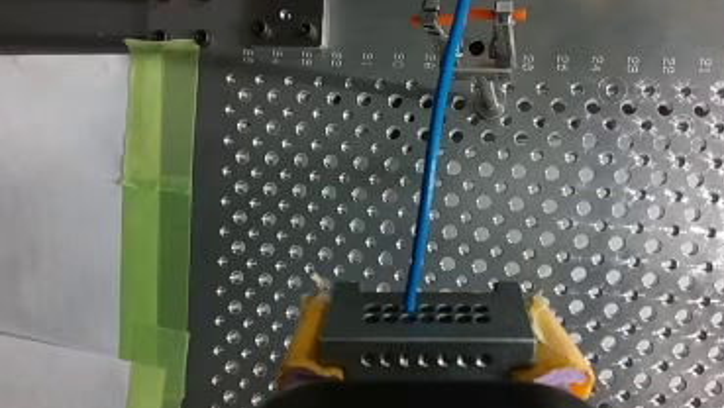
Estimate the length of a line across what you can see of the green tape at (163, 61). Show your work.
Real size ≈ 4.8 cm
Opposite edges: (122, 246), (189, 248)
Size in pixels = √((189 − 122)² + (248 − 246)²) = 67 px
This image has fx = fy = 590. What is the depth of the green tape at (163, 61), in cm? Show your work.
Depth = focal length × real size / size in pixels = 590 × 4.8 / 67 = 42.3 cm
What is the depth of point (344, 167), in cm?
37.8
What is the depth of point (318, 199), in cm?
38.2
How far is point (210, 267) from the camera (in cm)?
39.6
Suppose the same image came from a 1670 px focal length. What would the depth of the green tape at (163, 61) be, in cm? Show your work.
Depth = focal length × real size / size in pixels = 1670 × 4.8 / 67 = 119.6 cm
